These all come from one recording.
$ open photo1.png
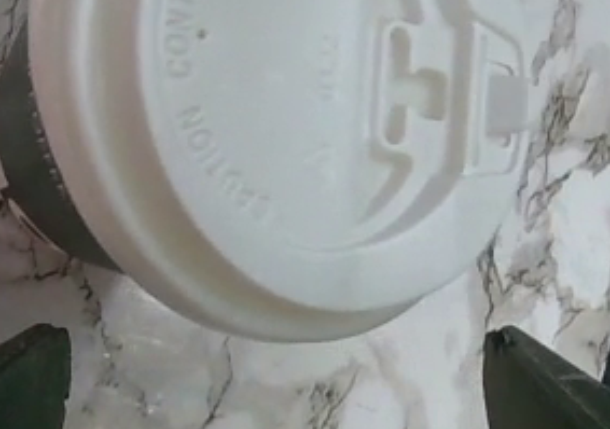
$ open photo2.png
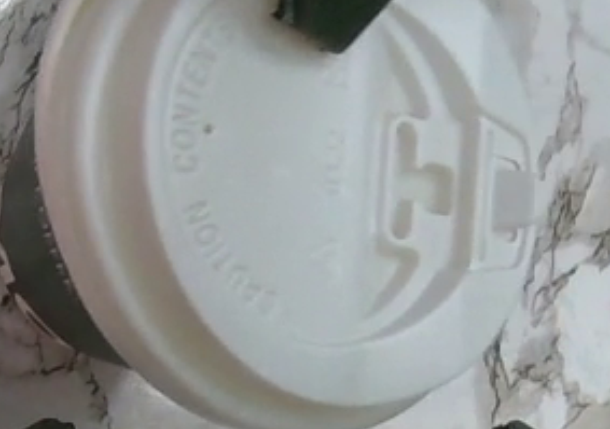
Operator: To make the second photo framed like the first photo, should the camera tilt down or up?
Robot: down
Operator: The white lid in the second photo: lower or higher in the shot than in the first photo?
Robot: lower
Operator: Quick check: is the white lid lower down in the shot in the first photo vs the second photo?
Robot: no
